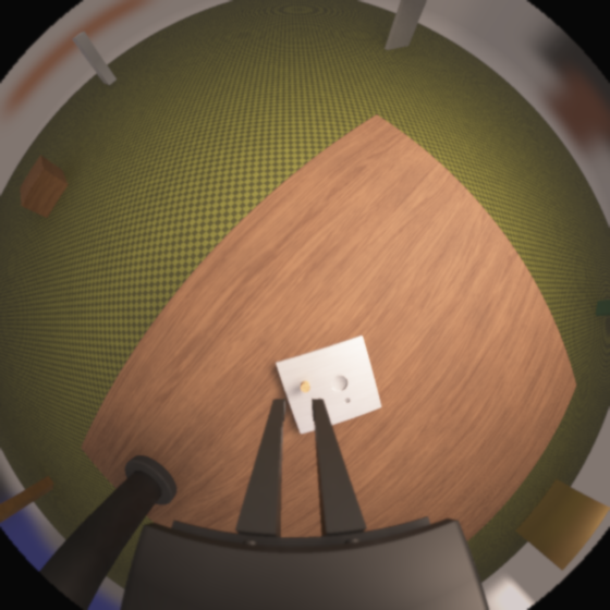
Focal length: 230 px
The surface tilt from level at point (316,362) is 0 deg.
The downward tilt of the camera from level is 86 deg.
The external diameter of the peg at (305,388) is 10 mm.
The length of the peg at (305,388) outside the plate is 13 mm.
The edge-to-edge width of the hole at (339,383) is 20 mm.
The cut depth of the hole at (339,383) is 6 mm.
